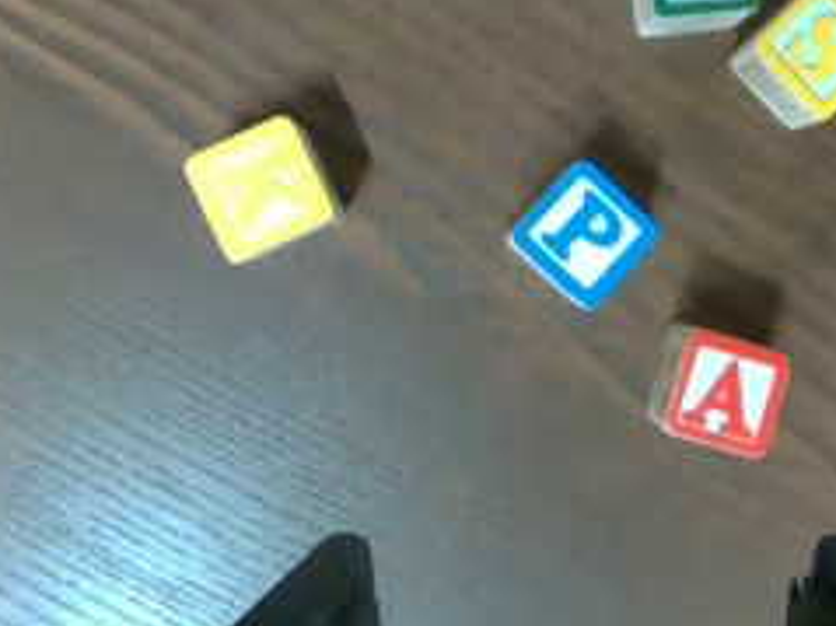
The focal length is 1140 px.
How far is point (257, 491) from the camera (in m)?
0.326
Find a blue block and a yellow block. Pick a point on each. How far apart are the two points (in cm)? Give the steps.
Blue block: pixel (582, 236), depth ≈ 30.8 cm
Yellow block: pixel (257, 176), depth ≈ 30.0 cm
Gap in the image plane ≈ 8.7 cm
Depth gap = 30.8 - 30.0 = 0.8 cm
Straight-line distance = sqrt(gap in the image plane^2 + depth gap^2) = sqrt(8.7^2 + 0.8^2) = 8.7 cm
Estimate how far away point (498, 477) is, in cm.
33.4
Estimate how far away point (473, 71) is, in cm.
33.7
